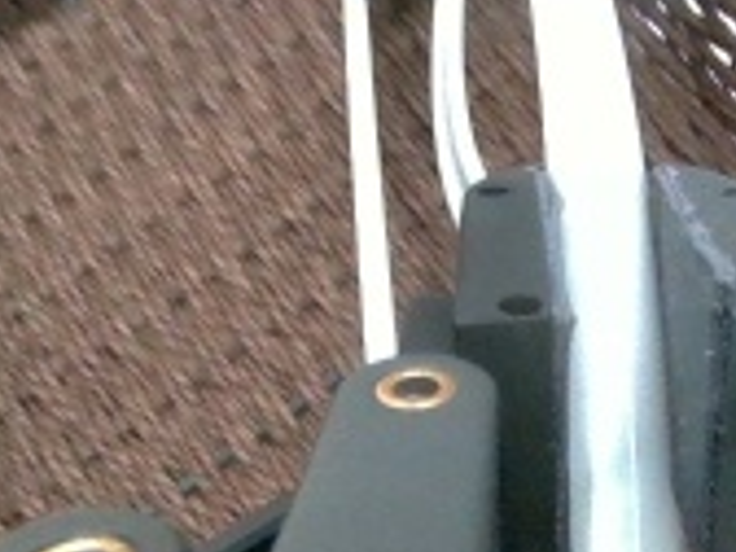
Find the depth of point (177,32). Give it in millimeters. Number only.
321
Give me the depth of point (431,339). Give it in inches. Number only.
3.8
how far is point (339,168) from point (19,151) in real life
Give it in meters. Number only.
0.101
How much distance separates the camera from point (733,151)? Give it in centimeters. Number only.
26.2
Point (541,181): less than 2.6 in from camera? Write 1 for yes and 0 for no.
0
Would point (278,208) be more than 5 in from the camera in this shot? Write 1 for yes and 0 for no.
1
